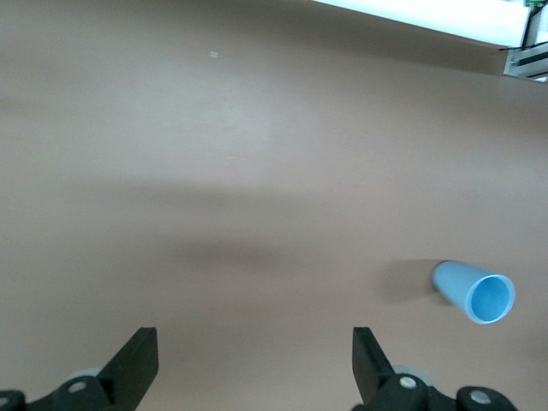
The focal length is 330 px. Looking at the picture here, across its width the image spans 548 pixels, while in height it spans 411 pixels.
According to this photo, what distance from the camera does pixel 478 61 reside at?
1.801ft

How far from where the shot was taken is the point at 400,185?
56.8 centimetres

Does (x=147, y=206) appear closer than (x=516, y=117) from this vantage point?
Yes

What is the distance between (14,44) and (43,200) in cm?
21.0

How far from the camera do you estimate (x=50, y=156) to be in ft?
1.54

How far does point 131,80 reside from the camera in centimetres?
47.0

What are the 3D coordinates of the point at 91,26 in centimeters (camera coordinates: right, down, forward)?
(-25.3, -25.0, 44.9)

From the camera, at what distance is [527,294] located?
25.84 inches

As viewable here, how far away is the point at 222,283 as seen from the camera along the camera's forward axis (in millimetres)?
547

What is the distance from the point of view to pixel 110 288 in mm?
518

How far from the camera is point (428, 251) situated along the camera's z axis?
1.971ft

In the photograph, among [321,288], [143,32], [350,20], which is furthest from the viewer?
[321,288]

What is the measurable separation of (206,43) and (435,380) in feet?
2.43

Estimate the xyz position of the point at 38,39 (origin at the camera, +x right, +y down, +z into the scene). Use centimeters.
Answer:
(-32.0, -22.7, 44.2)

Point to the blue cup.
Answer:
[475,293]

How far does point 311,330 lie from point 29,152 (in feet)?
1.71

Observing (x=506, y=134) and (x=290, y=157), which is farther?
(x=506, y=134)

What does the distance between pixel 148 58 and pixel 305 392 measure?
0.62m
